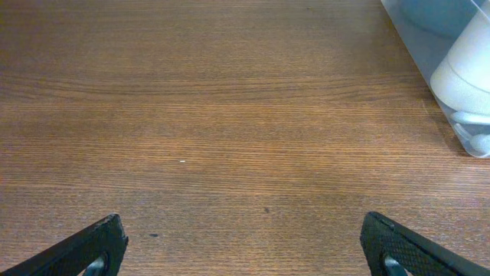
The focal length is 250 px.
Which way is the container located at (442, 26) from the fingertips, left or right, and how far in cm? Format: JSON Count right as positive.
Answer: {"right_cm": 18.1}
So how far away from us is the container in this picture in cm? Format: JSON
Answer: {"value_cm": 22.6}
